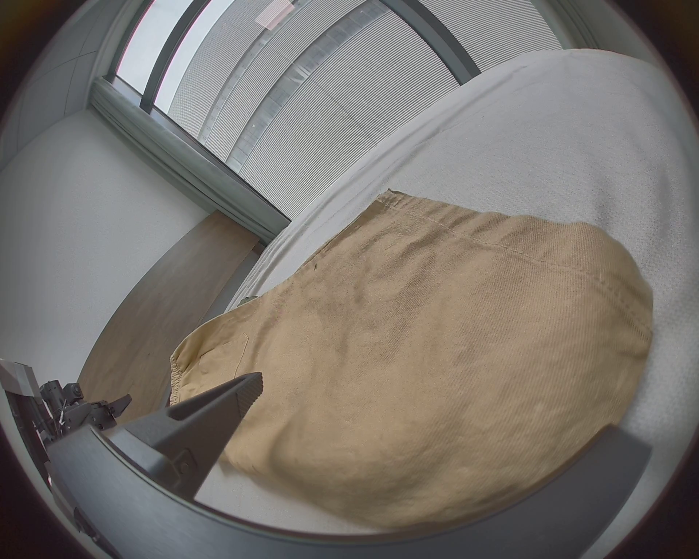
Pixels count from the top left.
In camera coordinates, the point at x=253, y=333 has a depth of twenty-one centimetres.
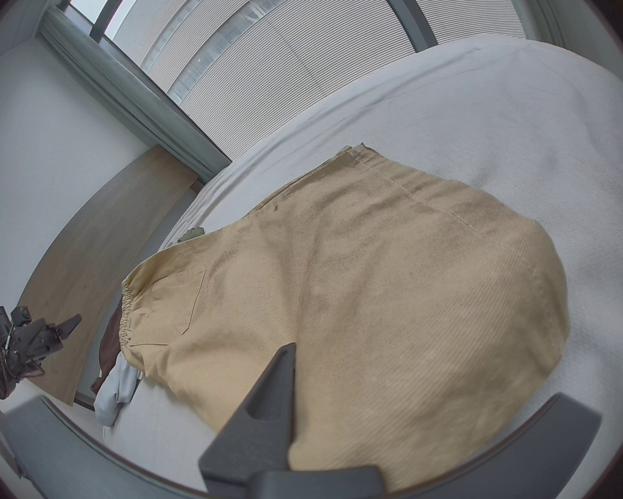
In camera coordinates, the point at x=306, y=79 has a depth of eighty centimetres.
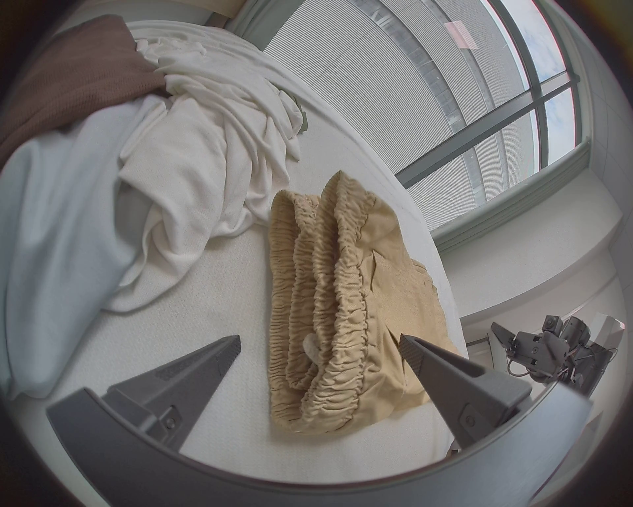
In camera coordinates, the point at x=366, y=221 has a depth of twelve centimetres.
